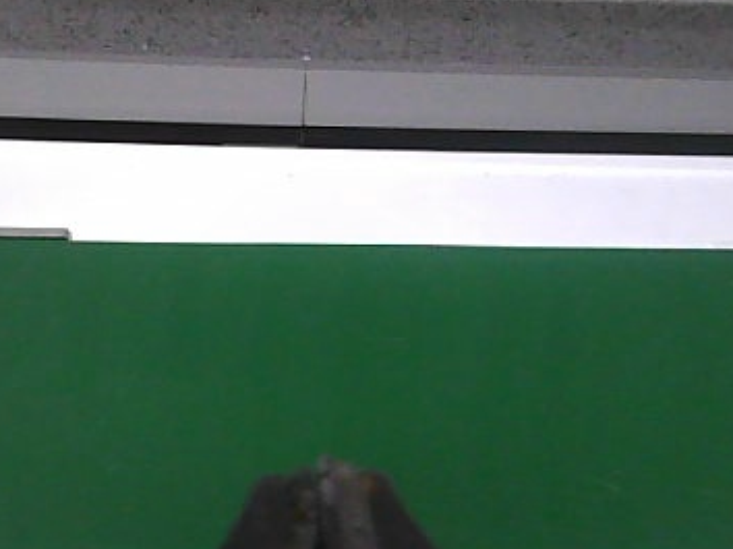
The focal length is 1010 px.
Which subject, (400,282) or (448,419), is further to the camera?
(400,282)

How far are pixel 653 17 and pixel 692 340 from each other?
8.51 inches

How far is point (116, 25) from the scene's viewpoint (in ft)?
1.707

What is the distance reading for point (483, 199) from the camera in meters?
0.553

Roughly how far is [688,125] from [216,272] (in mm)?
325

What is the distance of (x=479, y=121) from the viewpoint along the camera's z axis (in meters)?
0.584

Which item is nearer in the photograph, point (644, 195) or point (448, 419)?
point (448, 419)

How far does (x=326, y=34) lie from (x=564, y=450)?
0.912 feet

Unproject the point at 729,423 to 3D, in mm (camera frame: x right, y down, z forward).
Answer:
(123, 51, 353)

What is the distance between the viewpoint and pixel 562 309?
0.390 metres

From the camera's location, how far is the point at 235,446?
0.330m

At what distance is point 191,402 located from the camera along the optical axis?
0.343m

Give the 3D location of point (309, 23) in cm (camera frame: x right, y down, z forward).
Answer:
(-2.9, -12.8, 52.5)

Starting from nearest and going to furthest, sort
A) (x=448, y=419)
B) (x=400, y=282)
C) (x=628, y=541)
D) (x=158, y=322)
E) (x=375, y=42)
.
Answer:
(x=628, y=541)
(x=448, y=419)
(x=158, y=322)
(x=400, y=282)
(x=375, y=42)

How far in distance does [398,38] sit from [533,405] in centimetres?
25.0

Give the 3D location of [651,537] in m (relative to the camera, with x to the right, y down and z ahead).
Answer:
(0.087, 0.081, 0.315)

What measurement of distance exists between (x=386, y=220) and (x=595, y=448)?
0.222 meters

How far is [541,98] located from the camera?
0.574 metres

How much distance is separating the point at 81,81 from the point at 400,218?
0.189m

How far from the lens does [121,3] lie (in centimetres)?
51.1

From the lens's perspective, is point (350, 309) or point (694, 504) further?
point (350, 309)

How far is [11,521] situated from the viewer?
302 mm

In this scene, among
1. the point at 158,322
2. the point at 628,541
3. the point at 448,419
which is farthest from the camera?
the point at 158,322
